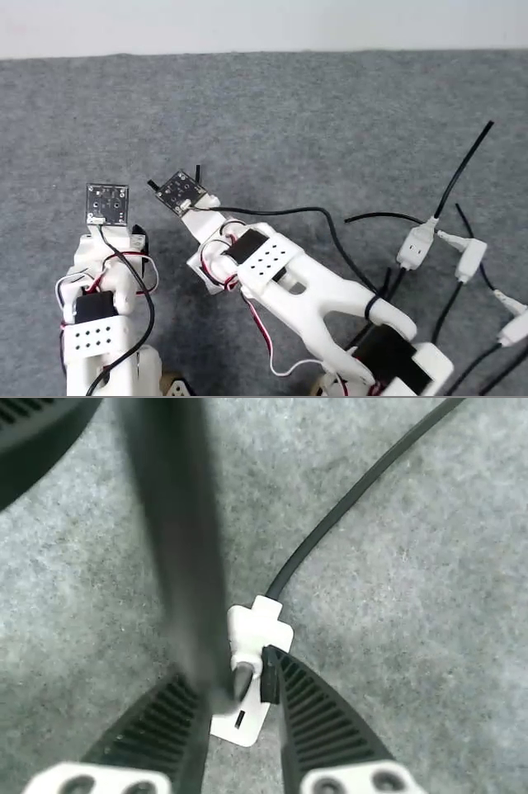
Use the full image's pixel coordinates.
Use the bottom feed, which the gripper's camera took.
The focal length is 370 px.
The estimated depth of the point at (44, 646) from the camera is 6 in.
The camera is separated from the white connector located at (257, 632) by 6 in.
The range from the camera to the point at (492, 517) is 6 in.
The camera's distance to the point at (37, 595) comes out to 6 in.
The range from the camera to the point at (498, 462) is 6 in.
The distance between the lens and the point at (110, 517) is 6 in.
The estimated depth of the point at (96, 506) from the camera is 6 in.
